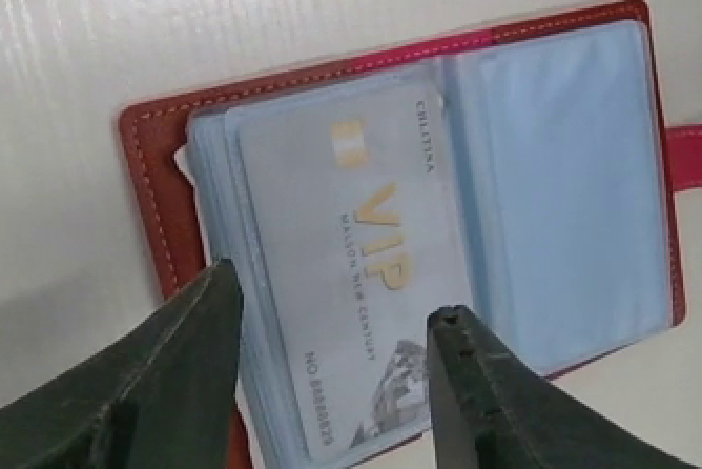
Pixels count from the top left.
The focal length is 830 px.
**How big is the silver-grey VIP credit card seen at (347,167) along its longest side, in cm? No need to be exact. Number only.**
9

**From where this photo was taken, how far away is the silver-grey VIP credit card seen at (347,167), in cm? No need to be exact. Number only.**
20

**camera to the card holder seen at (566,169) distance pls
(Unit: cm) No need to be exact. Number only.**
23

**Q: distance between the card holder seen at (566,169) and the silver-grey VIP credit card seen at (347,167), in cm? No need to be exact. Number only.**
7

